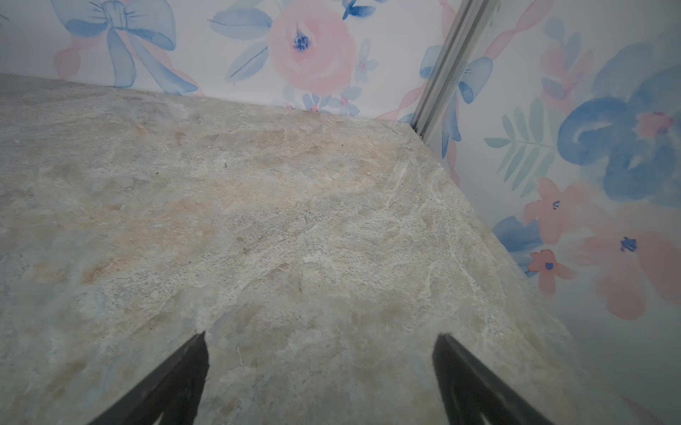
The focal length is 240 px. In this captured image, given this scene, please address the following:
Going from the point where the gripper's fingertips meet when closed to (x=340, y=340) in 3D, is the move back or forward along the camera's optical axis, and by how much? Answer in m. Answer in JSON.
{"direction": "forward", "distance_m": 0.075}

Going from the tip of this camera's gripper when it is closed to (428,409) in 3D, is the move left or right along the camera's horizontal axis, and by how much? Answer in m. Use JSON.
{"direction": "right", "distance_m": 0.069}

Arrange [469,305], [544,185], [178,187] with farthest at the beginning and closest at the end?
[544,185], [178,187], [469,305]

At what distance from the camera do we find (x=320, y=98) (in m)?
0.44

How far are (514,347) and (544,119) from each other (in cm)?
25.1

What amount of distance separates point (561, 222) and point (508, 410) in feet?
0.99

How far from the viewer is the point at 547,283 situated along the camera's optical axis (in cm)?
27.5

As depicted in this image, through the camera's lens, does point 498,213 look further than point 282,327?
Yes

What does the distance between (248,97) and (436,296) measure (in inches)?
15.91

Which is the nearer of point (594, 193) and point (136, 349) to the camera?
point (136, 349)

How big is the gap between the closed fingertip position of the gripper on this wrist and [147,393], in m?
0.06

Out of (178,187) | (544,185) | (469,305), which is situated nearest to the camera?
(469,305)

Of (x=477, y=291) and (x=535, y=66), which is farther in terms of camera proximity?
(x=535, y=66)

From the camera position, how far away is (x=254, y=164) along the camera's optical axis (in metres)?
0.28

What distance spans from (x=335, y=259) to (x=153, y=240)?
0.15 meters

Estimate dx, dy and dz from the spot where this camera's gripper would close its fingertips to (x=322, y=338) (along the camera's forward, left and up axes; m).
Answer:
(0.074, -0.001, -0.033)

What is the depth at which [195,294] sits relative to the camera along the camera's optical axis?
17.1 cm

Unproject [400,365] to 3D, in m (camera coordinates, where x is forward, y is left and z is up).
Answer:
(0.166, -0.054, -0.100)

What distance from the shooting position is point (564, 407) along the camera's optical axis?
0.17 m

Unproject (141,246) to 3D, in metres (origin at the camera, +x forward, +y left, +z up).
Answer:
(0.188, 0.142, -0.025)

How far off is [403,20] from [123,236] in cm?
45.7

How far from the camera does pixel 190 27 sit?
1.130ft

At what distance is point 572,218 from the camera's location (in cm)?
25.5

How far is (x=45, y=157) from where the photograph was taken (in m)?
0.23

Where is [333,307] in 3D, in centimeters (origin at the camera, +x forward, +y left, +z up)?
(18.5, -0.8, -6.9)

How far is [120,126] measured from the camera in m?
0.29

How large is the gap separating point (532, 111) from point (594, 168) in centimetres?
9.5
